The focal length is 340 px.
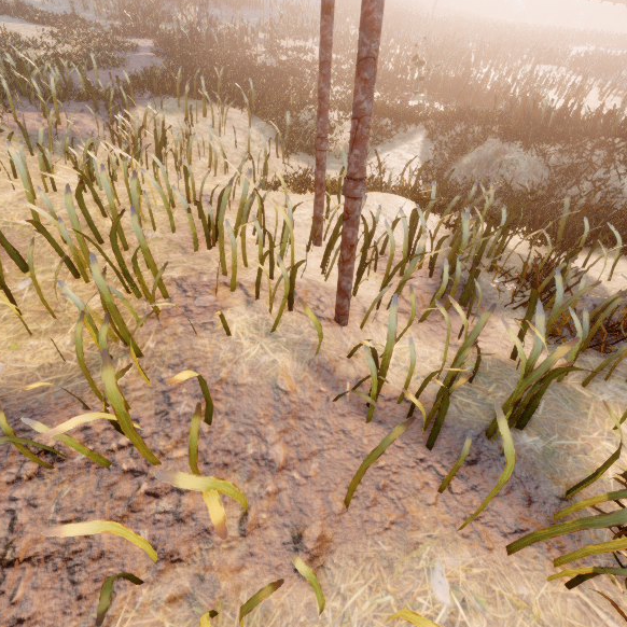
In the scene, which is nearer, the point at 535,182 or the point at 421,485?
the point at 421,485

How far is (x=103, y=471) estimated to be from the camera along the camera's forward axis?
2483 millimetres

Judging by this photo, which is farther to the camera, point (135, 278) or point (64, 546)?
point (135, 278)

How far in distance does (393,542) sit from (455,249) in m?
3.84

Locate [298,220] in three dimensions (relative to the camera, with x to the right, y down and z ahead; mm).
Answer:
(-251, -1629, 5975)

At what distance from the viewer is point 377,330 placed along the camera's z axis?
3.98 metres

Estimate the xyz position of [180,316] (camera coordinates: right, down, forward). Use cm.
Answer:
(-132, 2, 343)

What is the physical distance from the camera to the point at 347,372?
3.36m

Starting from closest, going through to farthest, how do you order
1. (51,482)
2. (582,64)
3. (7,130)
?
(51,482) → (7,130) → (582,64)

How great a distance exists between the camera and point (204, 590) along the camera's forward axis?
6.86ft

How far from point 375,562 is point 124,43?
2324 cm

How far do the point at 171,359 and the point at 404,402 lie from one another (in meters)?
2.17

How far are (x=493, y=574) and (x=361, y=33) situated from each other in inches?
145

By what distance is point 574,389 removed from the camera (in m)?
3.56

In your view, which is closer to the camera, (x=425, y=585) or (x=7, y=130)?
(x=425, y=585)

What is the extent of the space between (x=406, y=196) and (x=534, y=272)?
10.3 feet

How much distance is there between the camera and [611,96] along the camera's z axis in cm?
1936

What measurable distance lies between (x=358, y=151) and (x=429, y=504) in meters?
2.73

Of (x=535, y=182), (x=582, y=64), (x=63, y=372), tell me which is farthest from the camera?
(x=582, y=64)

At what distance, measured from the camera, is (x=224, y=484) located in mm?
1831

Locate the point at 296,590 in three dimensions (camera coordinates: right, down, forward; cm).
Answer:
(-10, 166, 210)

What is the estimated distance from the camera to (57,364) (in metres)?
3.08

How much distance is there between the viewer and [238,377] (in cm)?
298
